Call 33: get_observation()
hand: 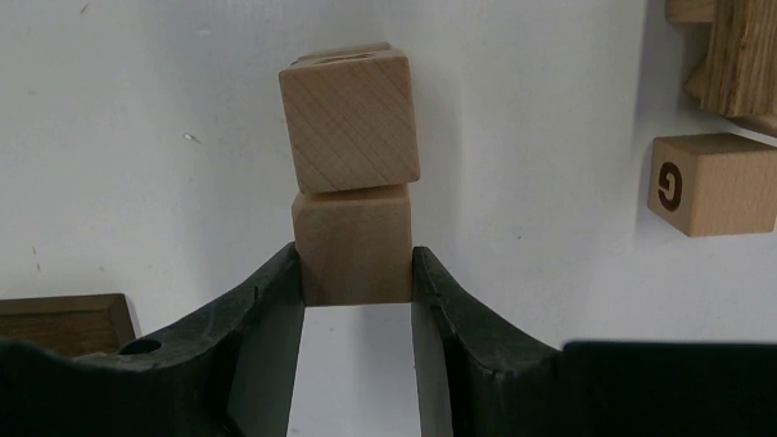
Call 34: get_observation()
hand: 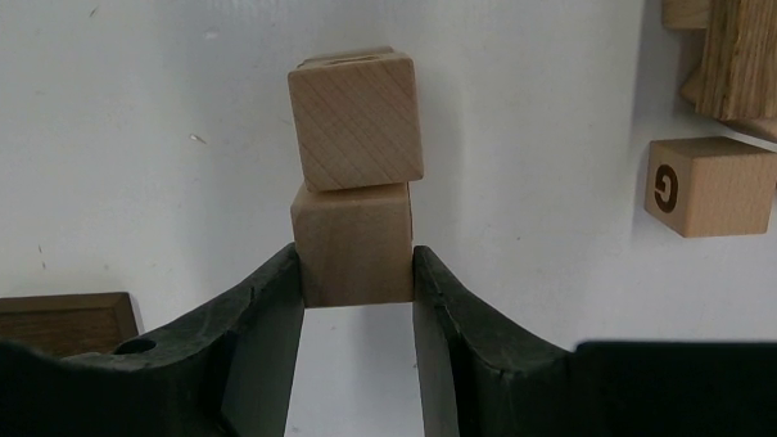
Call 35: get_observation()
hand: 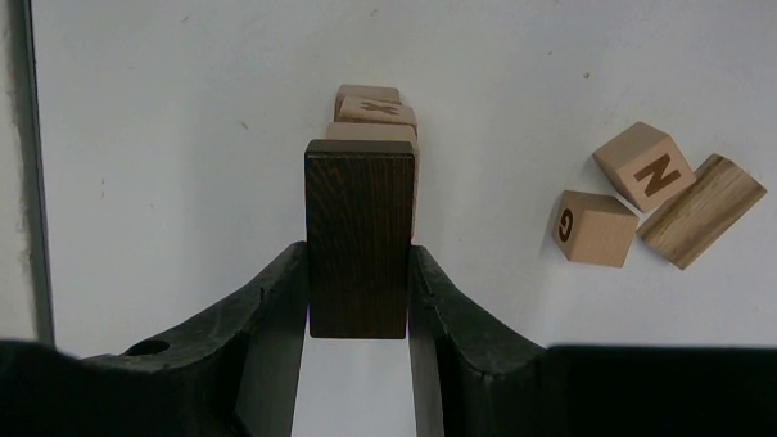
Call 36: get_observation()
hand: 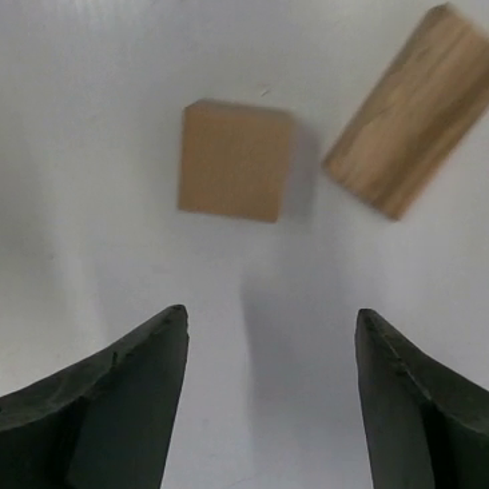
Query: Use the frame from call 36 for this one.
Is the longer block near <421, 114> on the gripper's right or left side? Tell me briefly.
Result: Right.
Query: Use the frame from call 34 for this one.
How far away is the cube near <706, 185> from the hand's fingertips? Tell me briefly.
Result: Close to 12.3 centimeters.
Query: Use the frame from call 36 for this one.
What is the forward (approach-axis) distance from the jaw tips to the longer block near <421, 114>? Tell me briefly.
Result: About 5.2 centimeters, forward only.
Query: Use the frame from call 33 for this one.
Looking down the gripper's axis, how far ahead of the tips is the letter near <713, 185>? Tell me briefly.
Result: 2.9 centimeters forward.
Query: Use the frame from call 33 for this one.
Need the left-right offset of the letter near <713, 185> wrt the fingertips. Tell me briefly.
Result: Maybe 11.8 centimeters right.
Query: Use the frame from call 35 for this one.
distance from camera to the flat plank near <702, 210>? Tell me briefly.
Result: Roughly 26.7 centimeters.
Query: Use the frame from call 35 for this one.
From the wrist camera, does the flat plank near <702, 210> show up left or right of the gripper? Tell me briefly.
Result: The flat plank near <702, 210>? right.
